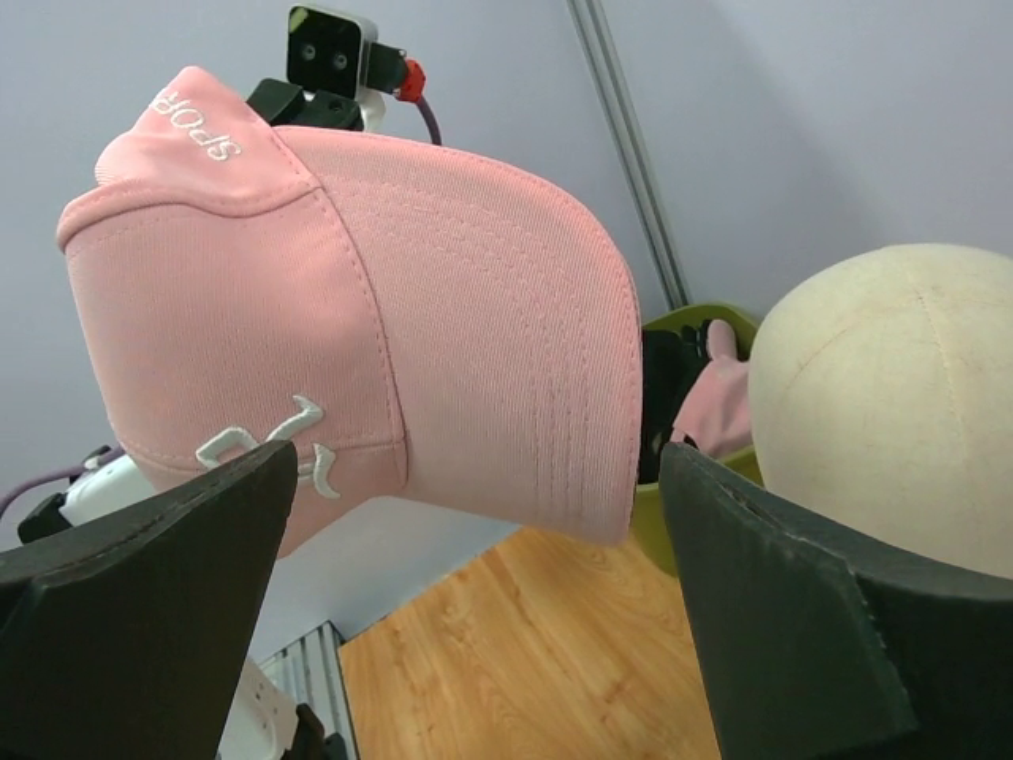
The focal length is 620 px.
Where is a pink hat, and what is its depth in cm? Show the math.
Location: (402, 307)
Endpoints: (67, 257), (638, 435)
Size in the image = sqrt((638 - 67)^2 + (435 - 257)^2) = 598 px
True size: about 18.2 cm
Distance from the camera = focal length * true size / size in the image = 620 * 18.2 / 598 = 18.9 cm
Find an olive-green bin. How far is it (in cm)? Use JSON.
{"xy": [649, 529], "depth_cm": 69.7}
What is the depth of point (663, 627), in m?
0.695
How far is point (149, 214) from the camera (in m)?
0.185
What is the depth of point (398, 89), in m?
0.339
